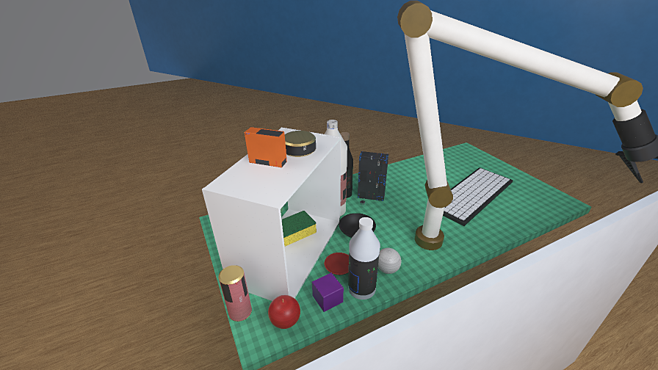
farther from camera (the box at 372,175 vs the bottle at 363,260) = box
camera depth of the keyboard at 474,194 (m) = 1.149
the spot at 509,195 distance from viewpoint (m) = 1.173
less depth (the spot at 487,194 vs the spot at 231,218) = spot at 231,218
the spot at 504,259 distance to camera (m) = 1.796
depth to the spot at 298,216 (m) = 1.010
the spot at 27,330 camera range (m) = 1.471
